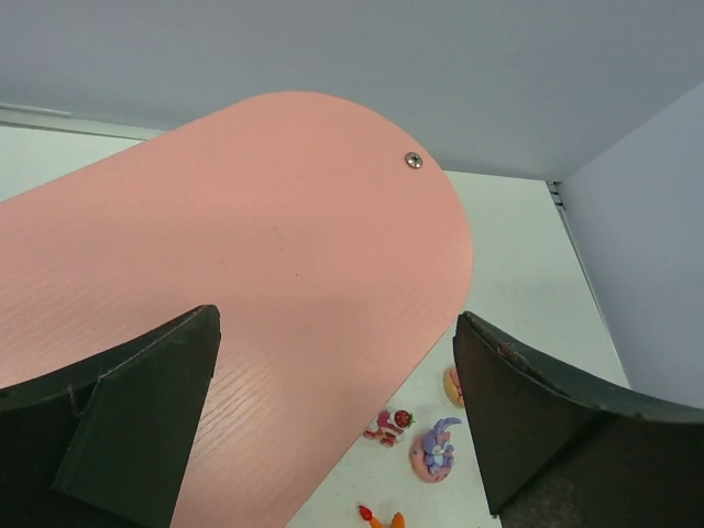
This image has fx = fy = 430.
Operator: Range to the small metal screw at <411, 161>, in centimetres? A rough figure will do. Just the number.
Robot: 29
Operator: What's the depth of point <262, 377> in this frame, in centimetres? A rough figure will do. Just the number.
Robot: 19
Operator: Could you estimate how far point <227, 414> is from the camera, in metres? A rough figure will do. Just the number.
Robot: 0.18
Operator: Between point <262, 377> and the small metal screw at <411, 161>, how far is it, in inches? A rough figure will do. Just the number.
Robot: 7
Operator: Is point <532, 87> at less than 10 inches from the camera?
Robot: nope
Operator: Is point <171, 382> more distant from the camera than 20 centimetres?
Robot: nope
